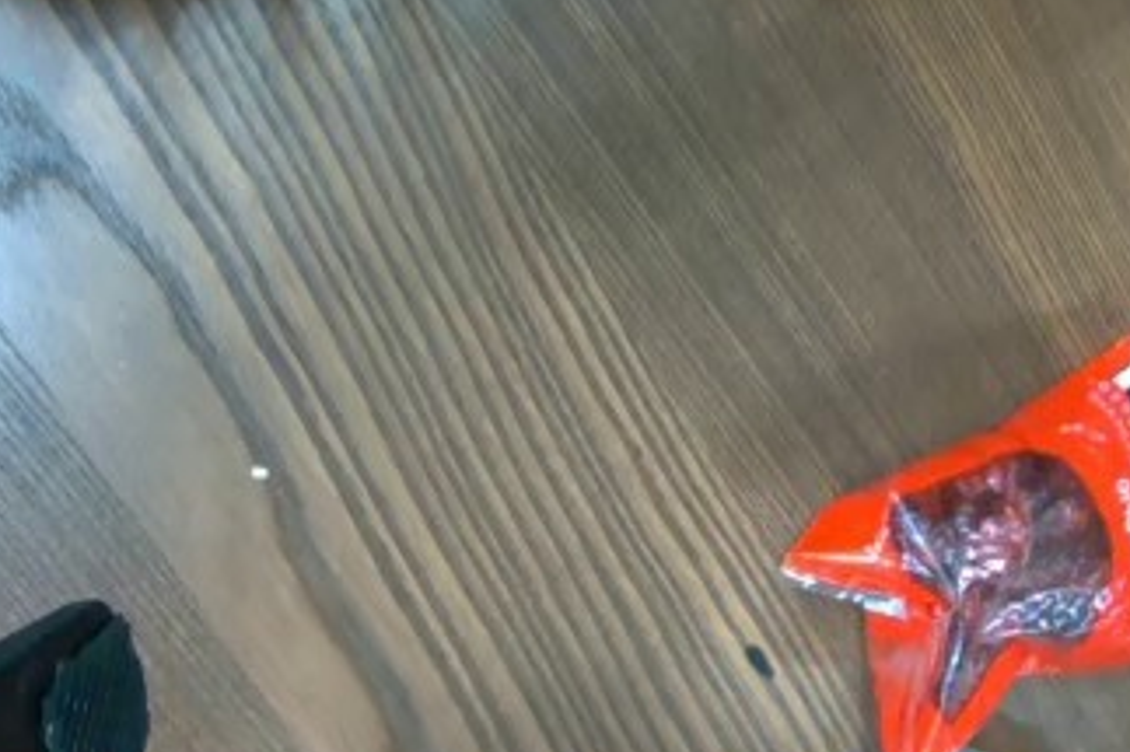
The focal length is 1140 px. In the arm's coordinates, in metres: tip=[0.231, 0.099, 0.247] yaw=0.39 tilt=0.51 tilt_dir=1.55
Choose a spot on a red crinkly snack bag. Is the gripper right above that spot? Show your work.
Red crinkly snack bag: pixel (1044, 554)
Spot straight below the gripper: (515, 372)
Offset right in the image ~ 0.156 m
Offset up in the image ~ -0.052 m
Image right, in the arm's axes = (cos(yaw), sin(yaw)) = (cos(0.39), sin(0.39)) = (0.925, 0.380)
Image up, in the arm's axes = (-sin(yaw), cos(yaw)) = (-0.380, 0.925)
Move = offset right * image right + offset up * image up = 0.156 * (0.925, 0.380) + (-0.052) * (-0.380, 0.925) = (0.164, 0.011) m
Goal = tip + move = (0.231, 0.099) + (0.164, 0.011) = (0.395, 0.110) m
Distance to move = sqrt(0.164**2 + 0.011**2) = 0.164 m
Lined up (within 0.02 m)? 0.164 >= 0.02, so no
